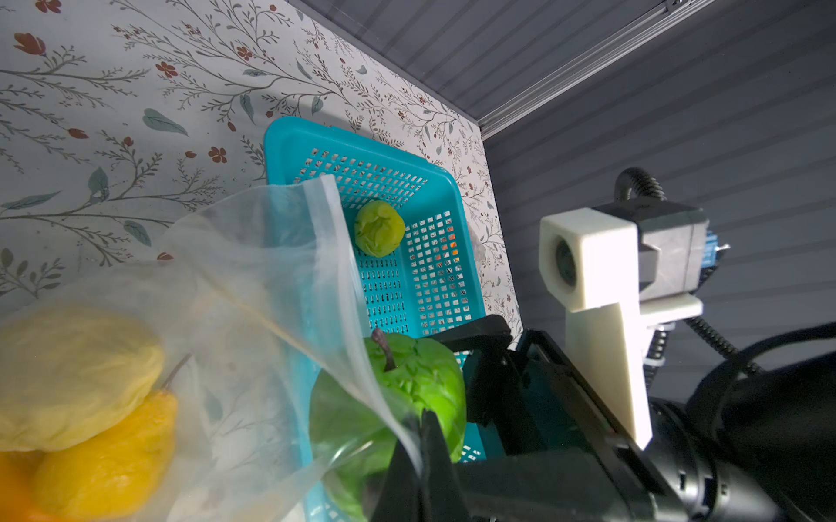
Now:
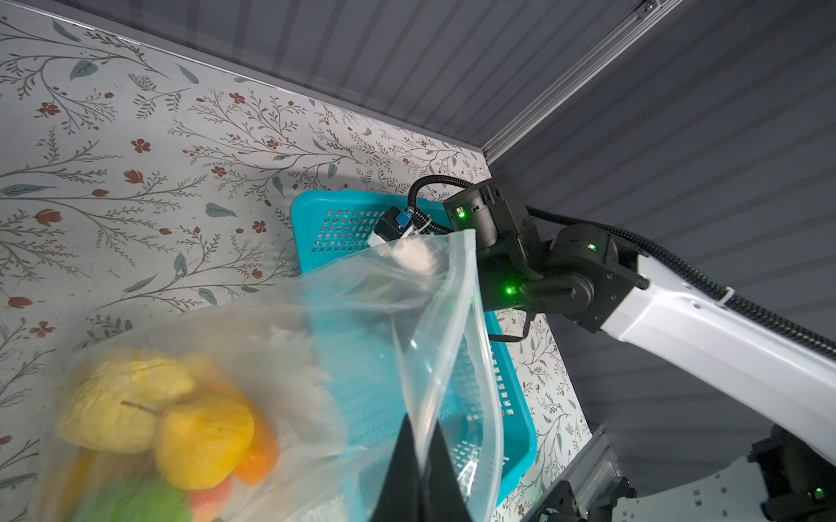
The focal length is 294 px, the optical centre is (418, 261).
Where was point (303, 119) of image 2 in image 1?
[286, 32]
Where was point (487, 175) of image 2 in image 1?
[481, 150]
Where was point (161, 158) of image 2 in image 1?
[78, 29]
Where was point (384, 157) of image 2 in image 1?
[378, 104]
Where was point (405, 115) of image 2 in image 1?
[405, 62]
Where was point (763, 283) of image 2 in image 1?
[727, 302]
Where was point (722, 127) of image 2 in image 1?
[723, 144]
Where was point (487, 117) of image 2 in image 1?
[491, 87]
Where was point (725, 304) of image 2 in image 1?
moved
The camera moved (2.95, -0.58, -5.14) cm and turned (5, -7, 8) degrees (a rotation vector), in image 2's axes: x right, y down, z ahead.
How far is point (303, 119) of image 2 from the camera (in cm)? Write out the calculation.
Same point in image 1: (286, 32)
Lens distortion: small, but non-square pixels can throw off triangulation
Depth by eye ≈ 48.1 cm
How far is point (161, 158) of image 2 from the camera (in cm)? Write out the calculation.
Same point in image 1: (78, 29)
Lens distortion: small, but non-square pixels can throw off triangulation
Depth by eye ≈ 33.6 cm
